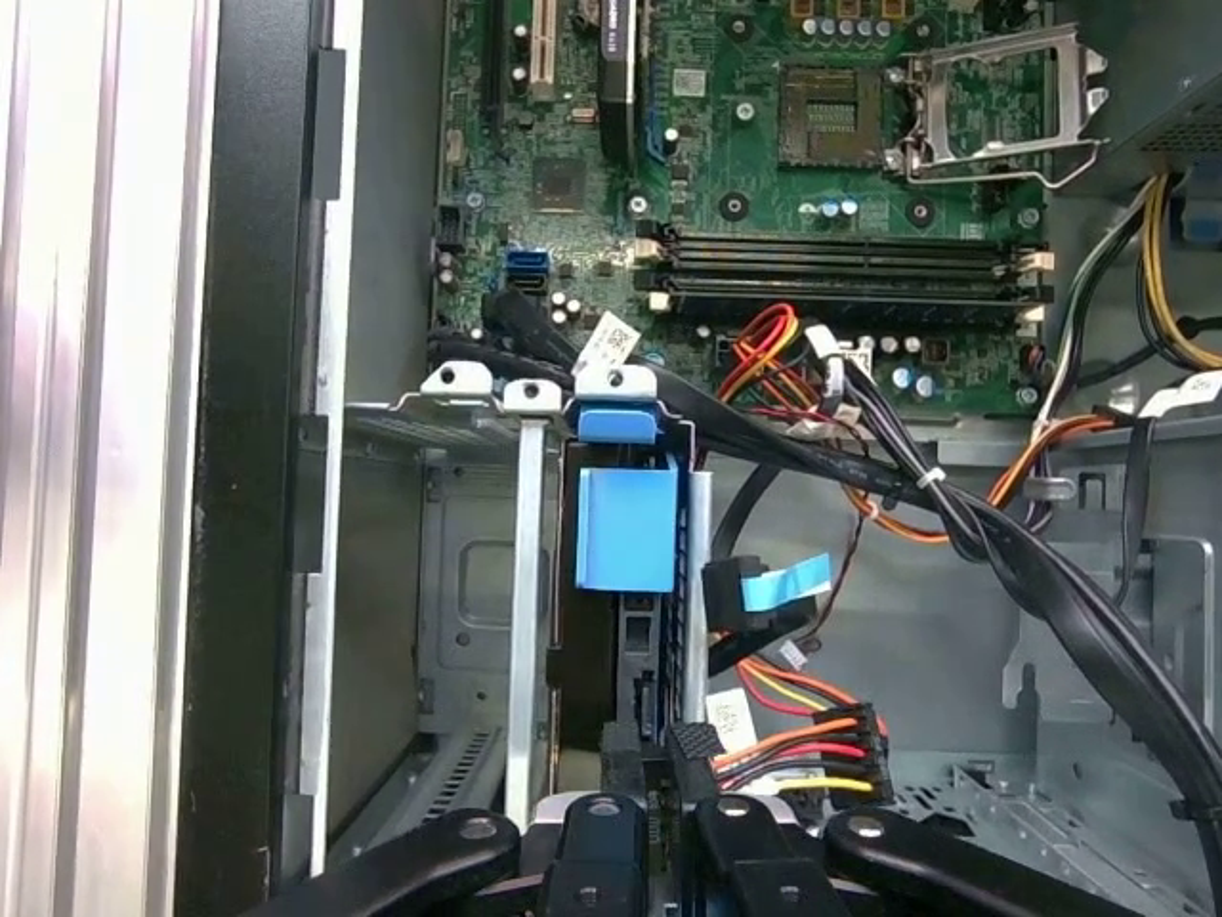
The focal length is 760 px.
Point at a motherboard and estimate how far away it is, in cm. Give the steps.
Location: (673, 167)
Opposite edges: (440, 209), (1041, 209)
Size in pixels = 1041 - 440 = 601 px
Physical size ≈ 24.1 cm
Depth = focal length · physical size / size in pixels = 760 · 24.1 / 601 = 30.5 cm
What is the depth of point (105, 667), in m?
0.32
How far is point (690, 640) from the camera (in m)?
0.17
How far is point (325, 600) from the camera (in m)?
0.15
